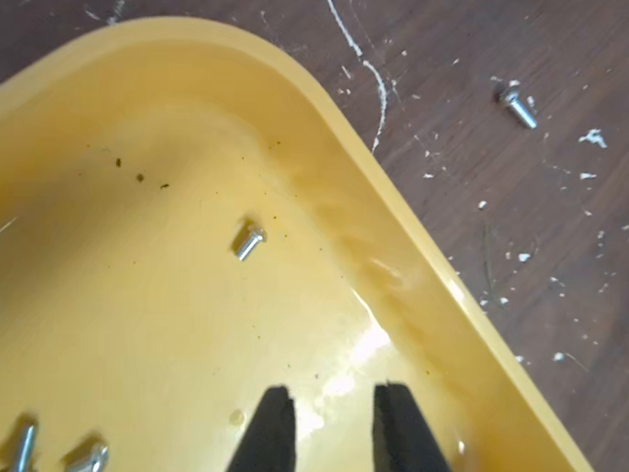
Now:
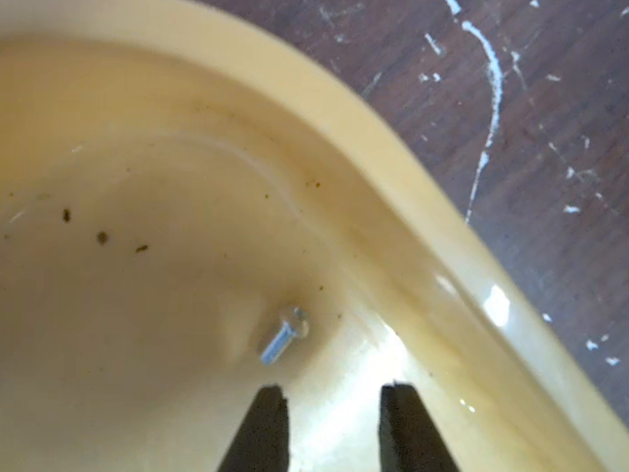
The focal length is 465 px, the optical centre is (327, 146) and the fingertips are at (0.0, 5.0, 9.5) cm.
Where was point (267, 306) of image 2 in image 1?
[243, 225]
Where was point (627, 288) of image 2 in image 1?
[463, 226]
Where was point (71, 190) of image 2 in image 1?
[121, 146]
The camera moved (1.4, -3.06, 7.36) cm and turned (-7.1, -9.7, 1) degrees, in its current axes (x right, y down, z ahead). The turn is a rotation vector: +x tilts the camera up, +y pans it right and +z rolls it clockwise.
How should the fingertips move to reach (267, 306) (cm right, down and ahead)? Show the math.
Same point in image 1: (243, 225)
Lens distortion: small
Corrected for the turn = (243, 225) rotated by (7.1, 9.7, -1) degrees = (324, 166)
Disparity in y = 166 - 306 = -140 px
Pixels from centre = 166 - 146 = 20 px
Depth = (focal length * move down - pixels from centre * move ahead) / disparity = (465 * (-3.06) - 20 * 7.36) / (-140) = (-1422.9 - 147.2) / (-140) = -1570.1 / (-140) = 11.2 cm
Right of the camera ~ -1.4 cm
Down from the camera ~ 3.6 cm
Offset = (right, down, depth) - fingertips = (-1.4, 3.6, 11.2) - (0.0, 5.0, 9.5) = (-1.4, -1.4, 1.7) cm
Would the fingertips close on that exact spot? no
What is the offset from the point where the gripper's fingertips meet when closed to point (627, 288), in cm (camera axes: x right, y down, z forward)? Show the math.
Same point in image 1: (463, 226)
Lens distortion: small
Corrected for the turn = (463, 226) rotated by (7.1, 9.7, -1) degrees = (552, 168)
Disparity in y = 168 - 288 = -120 px
Pixels from centre = 168 - 146 = 22 px
Depth = (focal length * move down - pixels from centre * move ahead) / disparity = (465 * (-3.06) - 22 * 7.36) / (-120) = (-1422.9 - 161.92) / (-120) = -1584.82 / (-120) = 13.2 cm
Right of the camera ~ 8.5 cm
Down from the camera ~ 3.8 cm
Offset = (right, down, depth) - fingertips = (8.5, 3.8, 13.2) - (0.0, 5.0, 9.5) = (8.5, -1.2, 3.7) cm
Would the fingertips close on that exact spot? no
